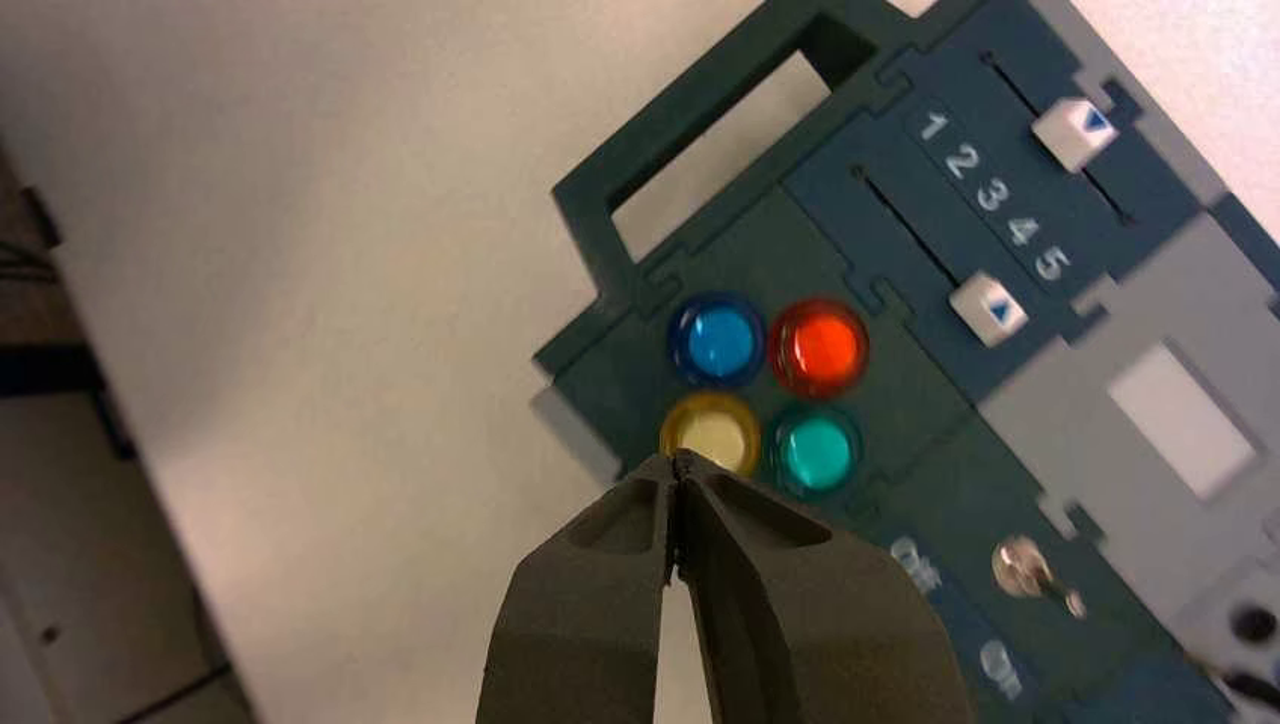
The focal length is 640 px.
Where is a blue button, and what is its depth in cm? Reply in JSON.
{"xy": [716, 343], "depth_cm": 20.2}
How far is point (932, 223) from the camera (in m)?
0.209
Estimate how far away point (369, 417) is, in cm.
30.2
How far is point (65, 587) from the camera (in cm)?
40.2
